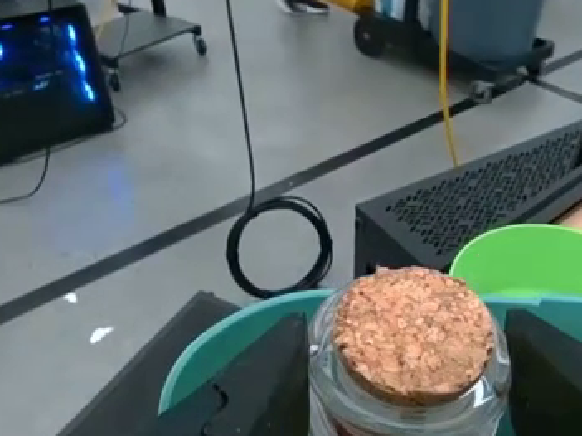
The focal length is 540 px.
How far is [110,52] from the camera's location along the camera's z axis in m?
2.52

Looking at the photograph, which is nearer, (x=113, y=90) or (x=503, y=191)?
(x=503, y=191)

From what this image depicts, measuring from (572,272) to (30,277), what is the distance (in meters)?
1.59

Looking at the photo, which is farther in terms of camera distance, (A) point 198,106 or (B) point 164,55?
(B) point 164,55

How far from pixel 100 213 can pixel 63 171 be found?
31.9cm

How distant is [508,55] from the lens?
2.42 m

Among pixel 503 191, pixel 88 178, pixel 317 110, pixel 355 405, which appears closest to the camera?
pixel 355 405

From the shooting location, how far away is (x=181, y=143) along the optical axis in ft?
7.11

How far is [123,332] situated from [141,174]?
0.73 meters

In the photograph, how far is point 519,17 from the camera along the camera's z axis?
2.31 metres

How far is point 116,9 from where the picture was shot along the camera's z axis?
3052 millimetres

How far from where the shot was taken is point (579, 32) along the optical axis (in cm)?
301.6

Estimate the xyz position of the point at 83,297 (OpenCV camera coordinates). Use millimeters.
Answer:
(-560, 219, 1528)

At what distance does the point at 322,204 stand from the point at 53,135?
109.7 centimetres

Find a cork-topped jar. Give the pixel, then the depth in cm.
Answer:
(415, 339), 9.1 cm

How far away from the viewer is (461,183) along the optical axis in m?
0.88

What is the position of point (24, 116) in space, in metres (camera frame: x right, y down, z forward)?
(-0.968, -0.368, 2.093)

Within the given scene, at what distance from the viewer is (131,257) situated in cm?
164.9
